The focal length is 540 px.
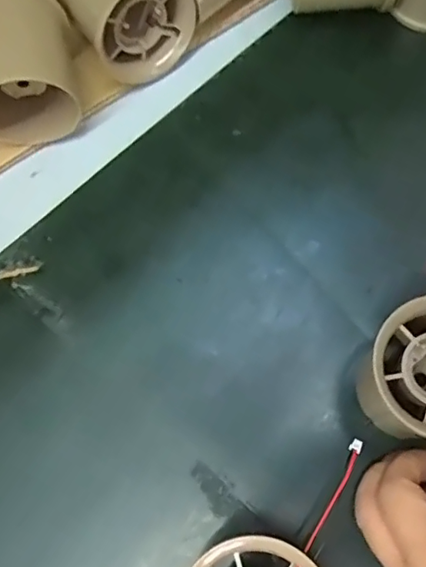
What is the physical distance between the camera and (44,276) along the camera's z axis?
0.274 m

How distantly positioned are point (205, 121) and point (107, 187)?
0.065 metres

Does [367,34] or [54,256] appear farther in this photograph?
[367,34]

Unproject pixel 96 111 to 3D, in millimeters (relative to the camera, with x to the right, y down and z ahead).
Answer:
(-64, -94, 310)

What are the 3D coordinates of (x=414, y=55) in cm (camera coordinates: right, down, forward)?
(11.6, -13.1, 31.6)

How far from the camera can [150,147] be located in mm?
293

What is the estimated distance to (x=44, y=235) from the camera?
0.927ft

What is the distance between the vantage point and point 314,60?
0.318 m

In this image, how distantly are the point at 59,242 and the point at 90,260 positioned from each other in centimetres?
1.9

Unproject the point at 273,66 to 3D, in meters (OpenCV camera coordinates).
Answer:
(0.035, -0.124, 0.319)

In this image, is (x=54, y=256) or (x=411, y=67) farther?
(x=411, y=67)

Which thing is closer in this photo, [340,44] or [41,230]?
[41,230]

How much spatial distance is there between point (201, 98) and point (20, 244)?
0.125 metres

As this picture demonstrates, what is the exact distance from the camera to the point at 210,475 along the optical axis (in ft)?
0.780

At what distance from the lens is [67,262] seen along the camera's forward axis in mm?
278

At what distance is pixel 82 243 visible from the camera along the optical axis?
0.282 m

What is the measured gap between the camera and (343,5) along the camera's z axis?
0.997ft

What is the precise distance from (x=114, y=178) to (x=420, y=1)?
192mm

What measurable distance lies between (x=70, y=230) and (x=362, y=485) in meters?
0.188

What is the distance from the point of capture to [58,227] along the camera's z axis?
0.284 meters

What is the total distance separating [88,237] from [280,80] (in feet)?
0.474
